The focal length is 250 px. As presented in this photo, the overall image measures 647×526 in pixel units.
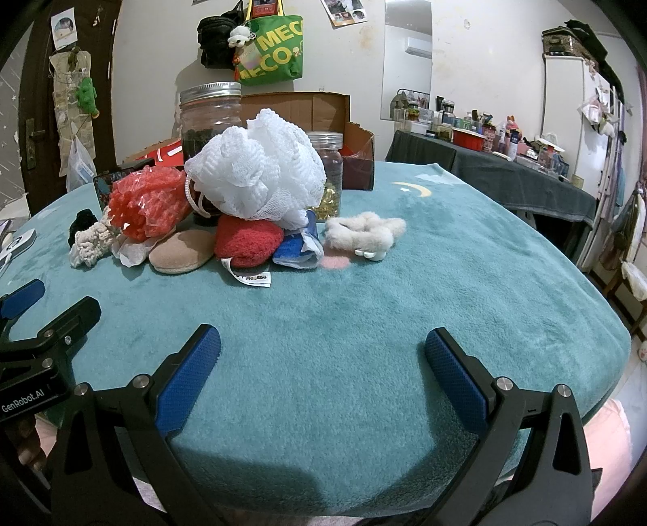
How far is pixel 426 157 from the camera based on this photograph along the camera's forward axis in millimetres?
891

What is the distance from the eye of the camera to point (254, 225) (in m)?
0.144

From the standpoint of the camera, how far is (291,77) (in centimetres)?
96.6

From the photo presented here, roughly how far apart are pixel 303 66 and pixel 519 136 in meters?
1.195

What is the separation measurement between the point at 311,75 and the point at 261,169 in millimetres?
1310

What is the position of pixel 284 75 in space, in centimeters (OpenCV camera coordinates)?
(-17.1, -86.1, 94.0)

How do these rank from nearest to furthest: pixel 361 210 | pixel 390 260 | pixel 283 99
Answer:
pixel 390 260 → pixel 361 210 → pixel 283 99

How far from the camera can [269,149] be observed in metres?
0.129

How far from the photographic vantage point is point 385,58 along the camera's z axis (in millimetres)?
1001

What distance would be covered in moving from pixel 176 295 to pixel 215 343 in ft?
0.177

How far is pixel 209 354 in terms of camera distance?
0.092 meters

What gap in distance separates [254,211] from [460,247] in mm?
165

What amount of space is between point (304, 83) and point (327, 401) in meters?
1.405

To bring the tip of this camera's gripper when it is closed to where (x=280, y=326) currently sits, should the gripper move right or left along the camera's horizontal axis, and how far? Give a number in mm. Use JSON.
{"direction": "left", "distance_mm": 21}

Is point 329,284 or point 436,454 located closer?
point 436,454

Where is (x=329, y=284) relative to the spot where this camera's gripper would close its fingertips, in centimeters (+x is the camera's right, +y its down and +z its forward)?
(0.4, -2.1, 1.7)

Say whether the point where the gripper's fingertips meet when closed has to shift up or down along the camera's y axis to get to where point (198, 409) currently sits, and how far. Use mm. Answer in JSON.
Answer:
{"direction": "down", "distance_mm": 23}

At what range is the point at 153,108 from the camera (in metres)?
1.057

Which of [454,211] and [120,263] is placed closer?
[120,263]

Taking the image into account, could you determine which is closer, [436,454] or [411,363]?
[436,454]

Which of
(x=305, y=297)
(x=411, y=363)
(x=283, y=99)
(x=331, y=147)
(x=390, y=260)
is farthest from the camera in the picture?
(x=283, y=99)

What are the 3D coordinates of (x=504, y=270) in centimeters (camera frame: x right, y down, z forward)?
(14.5, 1.0, 15.9)

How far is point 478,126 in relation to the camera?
41.61 inches

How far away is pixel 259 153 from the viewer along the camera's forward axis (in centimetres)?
12.5

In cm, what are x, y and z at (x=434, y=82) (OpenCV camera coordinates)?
(65.1, -100.8, 106.4)

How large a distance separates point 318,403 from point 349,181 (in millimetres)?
261

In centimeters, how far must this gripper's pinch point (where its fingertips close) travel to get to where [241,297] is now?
4.8
